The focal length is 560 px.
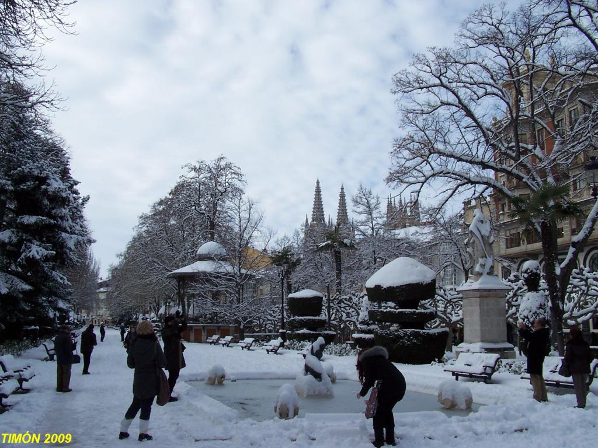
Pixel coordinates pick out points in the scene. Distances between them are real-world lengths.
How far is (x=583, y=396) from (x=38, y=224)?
2305 cm

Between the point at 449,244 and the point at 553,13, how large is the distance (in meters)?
29.7

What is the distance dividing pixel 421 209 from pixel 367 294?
8.90 meters

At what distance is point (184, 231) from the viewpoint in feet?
155

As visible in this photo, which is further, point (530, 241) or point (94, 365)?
point (530, 241)

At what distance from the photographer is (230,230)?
43594mm

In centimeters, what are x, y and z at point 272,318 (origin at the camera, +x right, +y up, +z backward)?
(-186, -663, -3912)

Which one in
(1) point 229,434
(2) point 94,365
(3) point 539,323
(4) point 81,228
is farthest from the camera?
(4) point 81,228

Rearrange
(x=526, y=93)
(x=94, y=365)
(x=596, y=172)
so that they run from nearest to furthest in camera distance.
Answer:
1. (x=596, y=172)
2. (x=94, y=365)
3. (x=526, y=93)

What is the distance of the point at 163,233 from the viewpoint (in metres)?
48.2

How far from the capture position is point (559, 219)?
17391 millimetres

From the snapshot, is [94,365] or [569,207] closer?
[569,207]

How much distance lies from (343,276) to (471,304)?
958 inches

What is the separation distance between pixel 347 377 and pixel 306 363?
4.91 metres

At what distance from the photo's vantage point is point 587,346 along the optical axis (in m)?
9.95

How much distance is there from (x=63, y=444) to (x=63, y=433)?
789 mm

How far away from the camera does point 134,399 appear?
24.7ft

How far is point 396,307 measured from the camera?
21.1m

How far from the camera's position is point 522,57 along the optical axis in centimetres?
2142

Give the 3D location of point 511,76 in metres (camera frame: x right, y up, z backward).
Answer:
(8.42, 5.85, -22.20)

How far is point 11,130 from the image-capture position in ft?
56.1

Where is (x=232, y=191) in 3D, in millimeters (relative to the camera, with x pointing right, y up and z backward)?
(-5378, 2677, -45406)

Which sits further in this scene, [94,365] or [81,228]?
[81,228]
